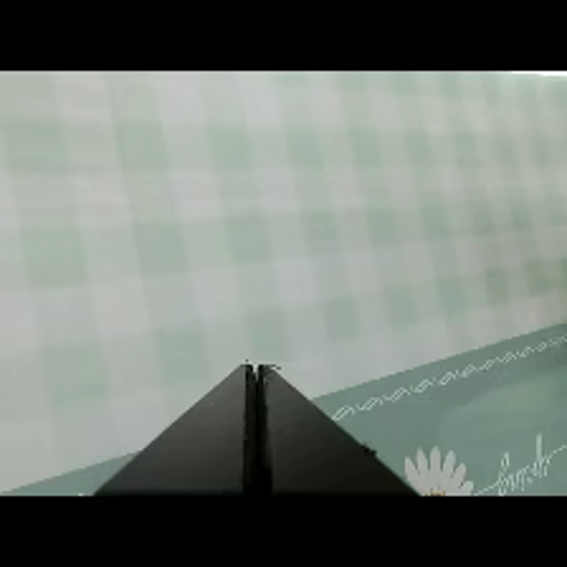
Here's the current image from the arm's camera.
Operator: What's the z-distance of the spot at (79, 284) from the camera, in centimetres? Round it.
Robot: About 41 centimetres
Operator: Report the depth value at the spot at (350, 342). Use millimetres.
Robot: About 532 millimetres
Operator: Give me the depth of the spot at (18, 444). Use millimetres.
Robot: About 369 millimetres
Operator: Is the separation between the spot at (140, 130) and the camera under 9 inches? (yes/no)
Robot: No
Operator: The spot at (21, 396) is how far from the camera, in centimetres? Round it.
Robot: About 37 centimetres
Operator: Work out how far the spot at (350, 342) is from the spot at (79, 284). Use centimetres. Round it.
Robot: About 24 centimetres
